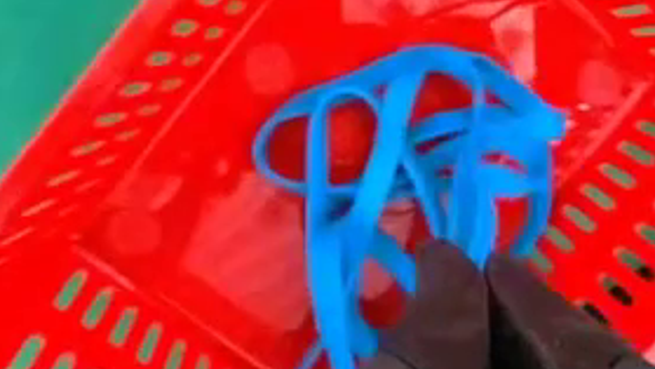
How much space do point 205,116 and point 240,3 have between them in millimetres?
31

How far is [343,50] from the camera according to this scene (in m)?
0.178

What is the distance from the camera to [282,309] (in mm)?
194

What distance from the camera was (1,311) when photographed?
0.511 feet

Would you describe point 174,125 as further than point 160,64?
Yes

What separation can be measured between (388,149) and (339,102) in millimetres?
17

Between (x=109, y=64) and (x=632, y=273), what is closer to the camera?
(x=109, y=64)

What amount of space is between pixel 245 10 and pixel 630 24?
87 mm

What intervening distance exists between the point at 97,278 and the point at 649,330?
0.123 metres

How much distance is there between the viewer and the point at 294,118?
0.179 meters

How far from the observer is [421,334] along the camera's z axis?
0.257 ft

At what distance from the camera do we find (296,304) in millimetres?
194

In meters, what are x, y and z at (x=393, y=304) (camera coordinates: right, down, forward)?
(0.017, 0.030, 0.193)

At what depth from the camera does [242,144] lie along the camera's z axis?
7.17 inches

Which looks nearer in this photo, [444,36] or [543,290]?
[543,290]

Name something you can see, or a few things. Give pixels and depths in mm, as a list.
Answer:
- red basket [271, 5]: 174 mm

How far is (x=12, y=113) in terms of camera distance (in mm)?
180

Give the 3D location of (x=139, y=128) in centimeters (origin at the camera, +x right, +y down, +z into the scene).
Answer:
(-3.9, -1.2, 16.5)
